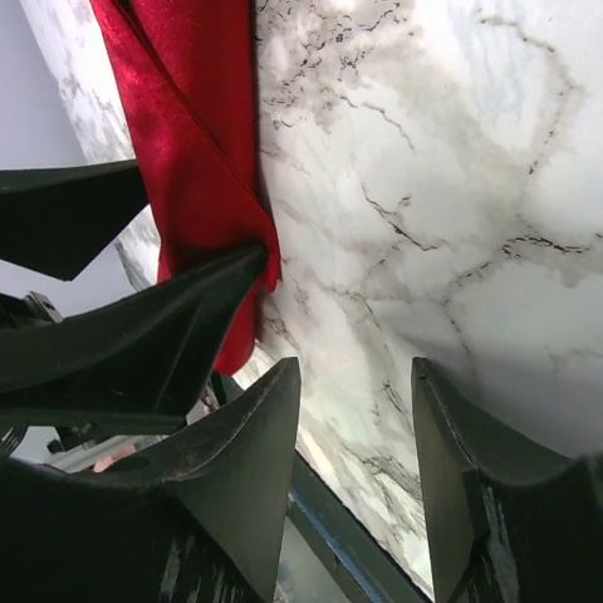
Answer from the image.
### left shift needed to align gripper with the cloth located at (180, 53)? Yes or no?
Yes.

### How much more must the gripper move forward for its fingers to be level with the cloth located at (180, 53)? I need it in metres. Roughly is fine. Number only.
0.08

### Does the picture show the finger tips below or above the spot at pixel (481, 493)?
Above.

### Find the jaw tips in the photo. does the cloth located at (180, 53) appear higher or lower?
Higher.

